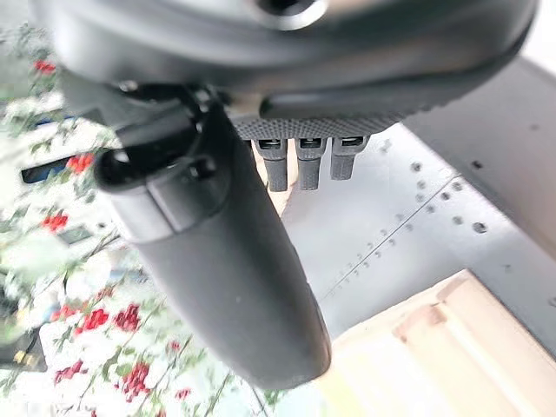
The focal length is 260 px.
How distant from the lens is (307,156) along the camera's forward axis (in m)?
0.148

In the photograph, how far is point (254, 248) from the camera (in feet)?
0.236

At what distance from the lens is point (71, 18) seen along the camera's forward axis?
4.5cm

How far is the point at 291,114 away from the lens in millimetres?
62

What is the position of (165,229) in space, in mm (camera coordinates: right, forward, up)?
(-26, 61, -3)

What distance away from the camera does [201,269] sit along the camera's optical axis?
0.224ft

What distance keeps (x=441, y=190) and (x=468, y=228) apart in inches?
2.12

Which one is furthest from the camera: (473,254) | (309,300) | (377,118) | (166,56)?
(473,254)

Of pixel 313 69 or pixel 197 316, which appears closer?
pixel 313 69

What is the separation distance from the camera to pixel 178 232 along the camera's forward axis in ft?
0.203

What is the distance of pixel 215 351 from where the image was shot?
3.56 inches

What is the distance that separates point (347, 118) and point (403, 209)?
314mm

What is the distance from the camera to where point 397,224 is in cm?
36.1

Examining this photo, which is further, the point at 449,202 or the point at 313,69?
the point at 449,202

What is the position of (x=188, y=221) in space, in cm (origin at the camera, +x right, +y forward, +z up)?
(-2.1, 6.1, -0.1)

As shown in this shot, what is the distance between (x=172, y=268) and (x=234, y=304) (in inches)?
0.83

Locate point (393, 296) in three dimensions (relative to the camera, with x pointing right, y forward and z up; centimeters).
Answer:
(18.9, 42.4, -13.1)

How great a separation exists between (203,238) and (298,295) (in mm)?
43

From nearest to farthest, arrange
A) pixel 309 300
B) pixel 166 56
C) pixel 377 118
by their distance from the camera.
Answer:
pixel 166 56, pixel 377 118, pixel 309 300

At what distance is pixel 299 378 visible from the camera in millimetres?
106

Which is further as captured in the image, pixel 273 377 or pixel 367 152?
pixel 367 152

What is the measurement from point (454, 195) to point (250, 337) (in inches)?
13.17

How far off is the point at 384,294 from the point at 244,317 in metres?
0.419
